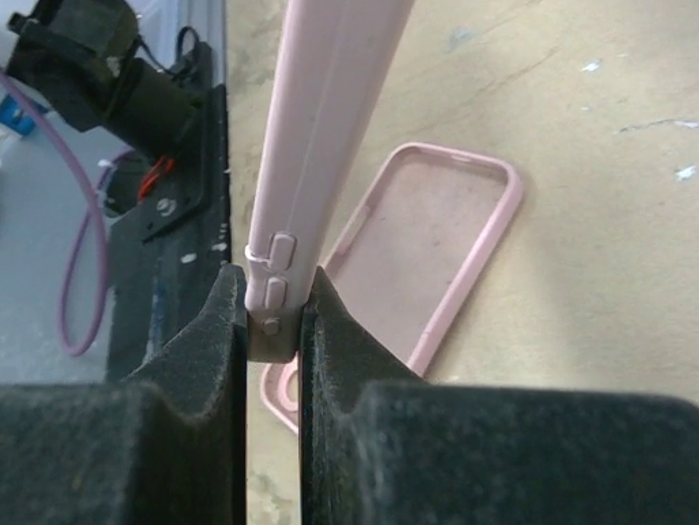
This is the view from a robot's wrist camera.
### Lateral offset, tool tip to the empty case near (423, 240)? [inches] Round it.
3 in right

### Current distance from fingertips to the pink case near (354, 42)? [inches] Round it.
~3 in

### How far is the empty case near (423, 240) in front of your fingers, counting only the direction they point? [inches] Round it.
~3 in

